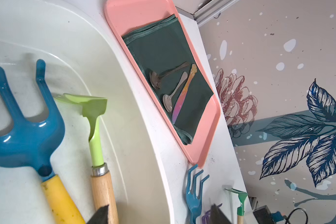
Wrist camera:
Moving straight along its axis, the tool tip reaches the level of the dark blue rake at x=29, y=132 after 8 cm.
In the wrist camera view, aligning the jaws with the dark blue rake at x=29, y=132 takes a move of 13 cm left and 0 cm up.
